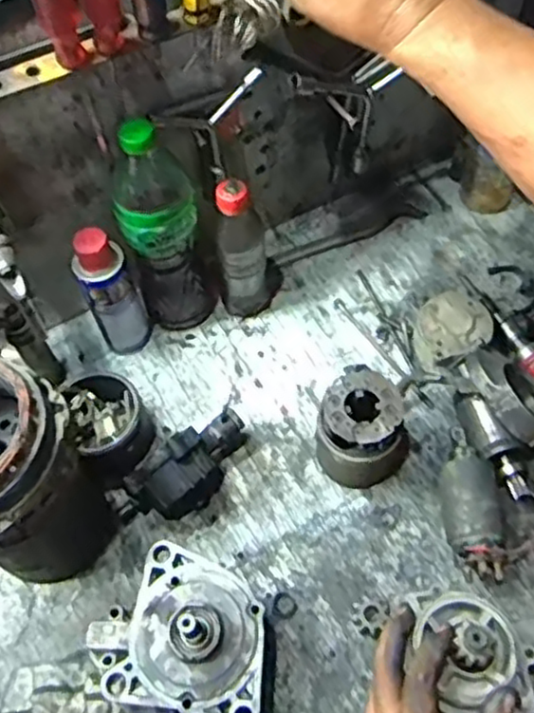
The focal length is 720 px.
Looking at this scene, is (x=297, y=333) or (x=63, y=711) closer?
(x=63, y=711)

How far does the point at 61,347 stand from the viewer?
821 mm

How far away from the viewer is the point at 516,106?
41.4 centimetres

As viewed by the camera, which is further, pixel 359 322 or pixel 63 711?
pixel 359 322

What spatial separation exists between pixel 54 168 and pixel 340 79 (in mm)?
287

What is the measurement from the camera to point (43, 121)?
0.599 metres

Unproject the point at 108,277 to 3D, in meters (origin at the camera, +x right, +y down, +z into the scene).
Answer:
(-0.154, -0.077, 0.698)

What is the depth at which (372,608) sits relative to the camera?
2.113 feet

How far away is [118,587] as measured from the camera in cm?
68.1

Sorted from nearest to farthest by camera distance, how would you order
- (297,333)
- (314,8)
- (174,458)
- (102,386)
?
(314,8) < (174,458) < (102,386) < (297,333)

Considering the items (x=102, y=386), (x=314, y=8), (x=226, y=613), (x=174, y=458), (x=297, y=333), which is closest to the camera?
(x=314, y=8)

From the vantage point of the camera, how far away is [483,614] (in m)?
0.573

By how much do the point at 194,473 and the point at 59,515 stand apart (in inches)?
4.86

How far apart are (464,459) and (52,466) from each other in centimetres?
37.2

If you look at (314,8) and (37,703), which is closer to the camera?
(314,8)

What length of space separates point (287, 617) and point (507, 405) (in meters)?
0.281

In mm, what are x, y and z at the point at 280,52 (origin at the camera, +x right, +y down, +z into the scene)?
(12, -285, 659)

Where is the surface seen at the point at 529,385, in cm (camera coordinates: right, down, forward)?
(26.5, 2.9, 72.0)

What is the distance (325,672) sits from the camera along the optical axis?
63.8cm

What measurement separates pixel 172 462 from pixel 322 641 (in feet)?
0.683

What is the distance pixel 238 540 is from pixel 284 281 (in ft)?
1.016

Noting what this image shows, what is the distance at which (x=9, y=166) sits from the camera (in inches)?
24.36

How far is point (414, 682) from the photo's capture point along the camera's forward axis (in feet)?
1.709
